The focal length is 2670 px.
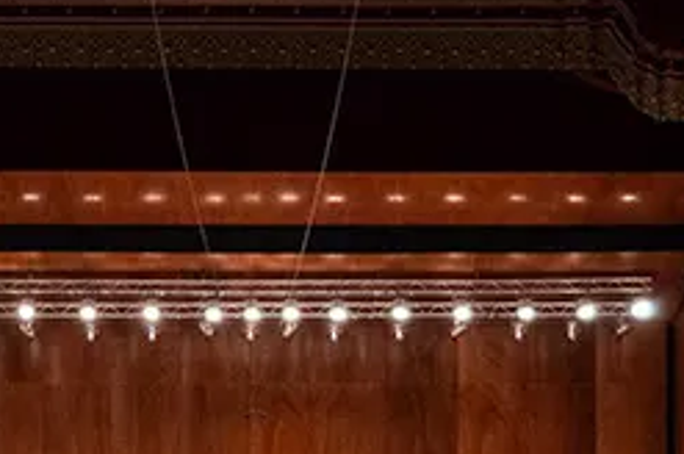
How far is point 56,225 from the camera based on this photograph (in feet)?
110

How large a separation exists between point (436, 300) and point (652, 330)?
2.86m

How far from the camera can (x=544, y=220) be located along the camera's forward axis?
3362 cm

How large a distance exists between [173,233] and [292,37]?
3930 millimetres

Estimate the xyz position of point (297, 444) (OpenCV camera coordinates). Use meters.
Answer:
(-0.58, 2.84, 34.88)

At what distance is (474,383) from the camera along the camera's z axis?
3496 centimetres

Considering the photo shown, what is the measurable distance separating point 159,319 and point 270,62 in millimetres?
4813

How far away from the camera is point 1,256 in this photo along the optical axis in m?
33.6

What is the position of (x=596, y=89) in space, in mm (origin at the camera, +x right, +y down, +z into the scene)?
(3048, -1638, 32141)

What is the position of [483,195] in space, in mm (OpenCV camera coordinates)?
(1738, -391, 32989)

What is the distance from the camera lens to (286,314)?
107 ft

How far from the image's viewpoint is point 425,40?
30.9m

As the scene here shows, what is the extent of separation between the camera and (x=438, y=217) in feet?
110

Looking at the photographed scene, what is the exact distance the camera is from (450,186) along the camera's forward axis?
1287 inches

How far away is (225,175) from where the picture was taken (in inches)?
1272

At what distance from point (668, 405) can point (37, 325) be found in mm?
8316

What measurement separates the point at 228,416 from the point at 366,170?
15.3 ft

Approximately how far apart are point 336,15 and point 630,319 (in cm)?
639
